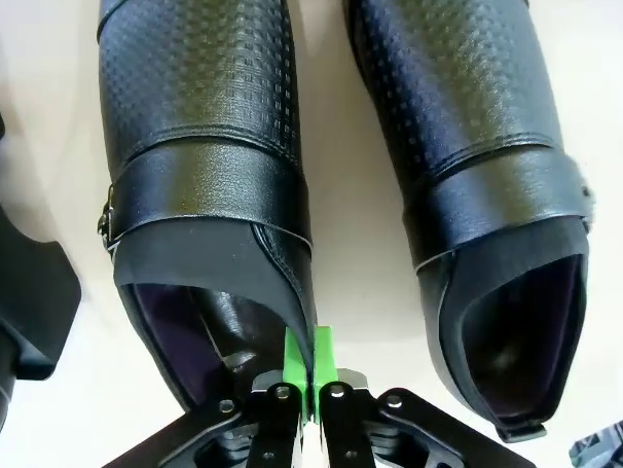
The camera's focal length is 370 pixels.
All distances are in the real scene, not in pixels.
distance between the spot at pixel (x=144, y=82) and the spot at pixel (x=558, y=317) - 176 millimeters
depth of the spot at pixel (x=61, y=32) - 144 millimeters
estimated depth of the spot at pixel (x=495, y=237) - 101 millimeters
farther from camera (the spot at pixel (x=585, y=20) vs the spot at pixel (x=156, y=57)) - the spot at pixel (x=585, y=20)
